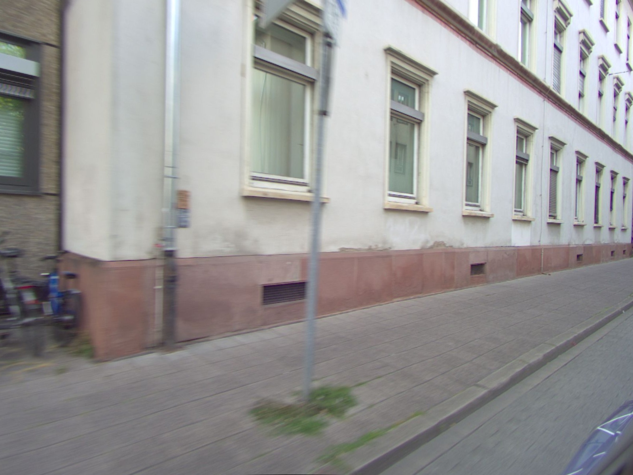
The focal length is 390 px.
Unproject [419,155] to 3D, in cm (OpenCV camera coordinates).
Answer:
(207, -159, 803)

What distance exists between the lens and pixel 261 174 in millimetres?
5383

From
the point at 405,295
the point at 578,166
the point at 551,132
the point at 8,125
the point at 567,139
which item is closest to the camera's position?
the point at 8,125

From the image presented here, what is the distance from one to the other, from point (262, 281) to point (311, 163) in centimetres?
196

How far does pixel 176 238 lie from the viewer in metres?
4.35

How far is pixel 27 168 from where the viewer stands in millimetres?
4893

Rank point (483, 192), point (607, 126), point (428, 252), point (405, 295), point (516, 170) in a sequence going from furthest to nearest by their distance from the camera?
point (607, 126) → point (516, 170) → point (483, 192) → point (428, 252) → point (405, 295)

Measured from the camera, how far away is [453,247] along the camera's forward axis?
8.66 meters

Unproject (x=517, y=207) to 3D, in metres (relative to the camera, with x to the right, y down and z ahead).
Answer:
(5.53, -0.80, 11.18)

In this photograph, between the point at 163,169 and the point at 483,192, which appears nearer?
the point at 163,169

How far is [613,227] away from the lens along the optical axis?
19.8 metres

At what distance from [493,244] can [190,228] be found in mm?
8310

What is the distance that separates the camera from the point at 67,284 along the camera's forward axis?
451 cm

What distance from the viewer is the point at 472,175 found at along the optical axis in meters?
10.0

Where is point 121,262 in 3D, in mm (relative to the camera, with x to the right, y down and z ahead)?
(-1975, 240, 3873)

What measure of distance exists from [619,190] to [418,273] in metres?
18.9

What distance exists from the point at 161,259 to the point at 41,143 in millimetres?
2592

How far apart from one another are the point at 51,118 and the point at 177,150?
2.29 metres

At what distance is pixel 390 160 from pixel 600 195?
15289 millimetres

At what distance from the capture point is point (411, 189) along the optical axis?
322 inches

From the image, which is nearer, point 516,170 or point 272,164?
point 272,164

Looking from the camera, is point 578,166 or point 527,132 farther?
point 578,166

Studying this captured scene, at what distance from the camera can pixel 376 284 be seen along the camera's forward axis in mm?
6831
